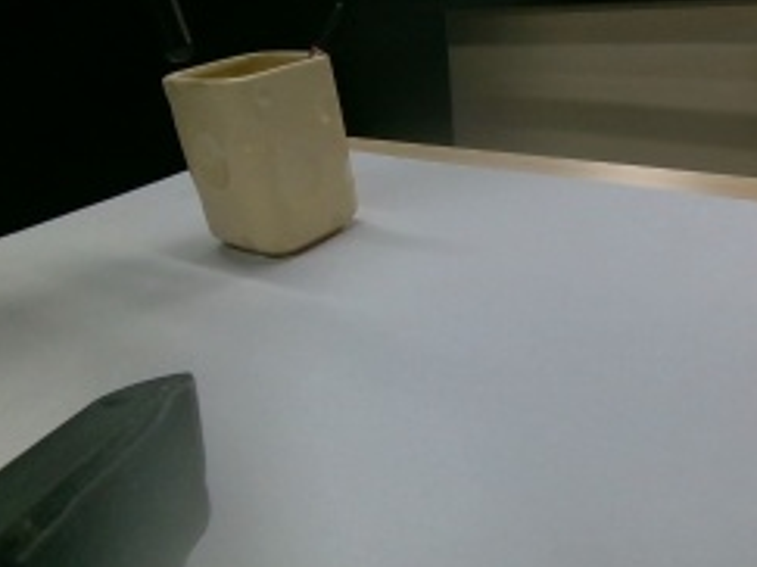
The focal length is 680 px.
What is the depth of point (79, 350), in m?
0.351
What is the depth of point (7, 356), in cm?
35.6
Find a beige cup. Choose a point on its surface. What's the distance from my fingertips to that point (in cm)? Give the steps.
Where the fingertips would meet: at (522, 390), depth ≈ 11.2 cm
Beige cup: at (257, 110), depth ≈ 37.8 cm
Ahead = object depth − fingertip depth = 37.8 − 11.2 = 26.6 cm
Right of the fingertips ≈ -12.8 cm
Down from the fingertips ≈ -14.1 cm
Distance = √(ahead² + right² + down²) = √(26.6² + (-12.8)² + (-14.1)²) = 32.7 cm
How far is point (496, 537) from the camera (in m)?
0.214
